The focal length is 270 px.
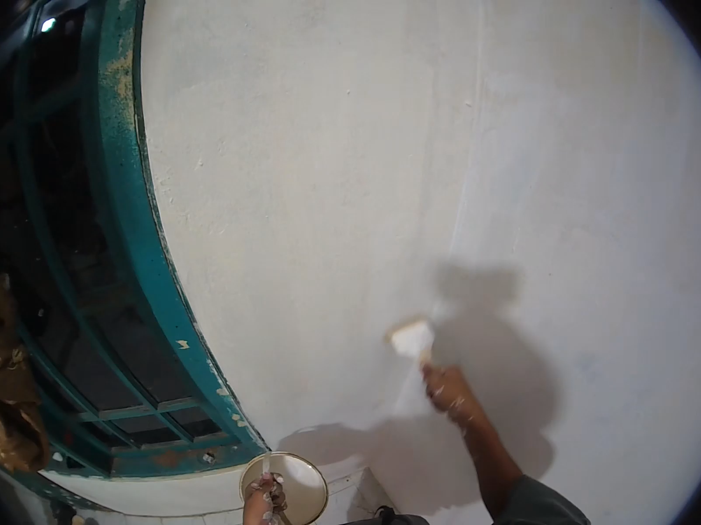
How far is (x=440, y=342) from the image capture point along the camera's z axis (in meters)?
0.515

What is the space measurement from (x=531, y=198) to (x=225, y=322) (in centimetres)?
42.0

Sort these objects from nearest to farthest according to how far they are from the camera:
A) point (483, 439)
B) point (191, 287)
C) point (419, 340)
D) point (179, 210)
point (179, 210)
point (191, 287)
point (483, 439)
point (419, 340)

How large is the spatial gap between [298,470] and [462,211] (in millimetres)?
717

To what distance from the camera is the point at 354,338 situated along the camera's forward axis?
444 millimetres

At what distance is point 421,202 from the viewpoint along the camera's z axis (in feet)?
1.171

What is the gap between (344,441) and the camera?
74.8 cm

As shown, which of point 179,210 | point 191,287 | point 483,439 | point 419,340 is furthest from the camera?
point 419,340

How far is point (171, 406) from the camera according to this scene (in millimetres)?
437

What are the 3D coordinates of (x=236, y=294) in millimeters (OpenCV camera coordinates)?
(-133, 37, 294)

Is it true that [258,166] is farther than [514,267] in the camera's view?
No

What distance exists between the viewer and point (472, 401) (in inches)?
12.85

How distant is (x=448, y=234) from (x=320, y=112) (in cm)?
28.1

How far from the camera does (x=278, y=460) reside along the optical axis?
0.560 m

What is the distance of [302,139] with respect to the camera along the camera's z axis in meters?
0.243

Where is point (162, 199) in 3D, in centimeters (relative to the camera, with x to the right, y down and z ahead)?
(-17.5, -6.0, 20.2)

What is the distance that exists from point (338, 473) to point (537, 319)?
4.178 ft

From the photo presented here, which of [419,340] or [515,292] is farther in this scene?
[419,340]

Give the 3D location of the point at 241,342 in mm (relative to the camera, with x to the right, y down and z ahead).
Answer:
(-148, 108, 335)

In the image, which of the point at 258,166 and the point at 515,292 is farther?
the point at 515,292

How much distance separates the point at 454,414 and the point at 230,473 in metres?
0.649

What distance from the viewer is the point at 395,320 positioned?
18.30 inches

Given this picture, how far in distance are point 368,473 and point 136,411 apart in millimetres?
1312
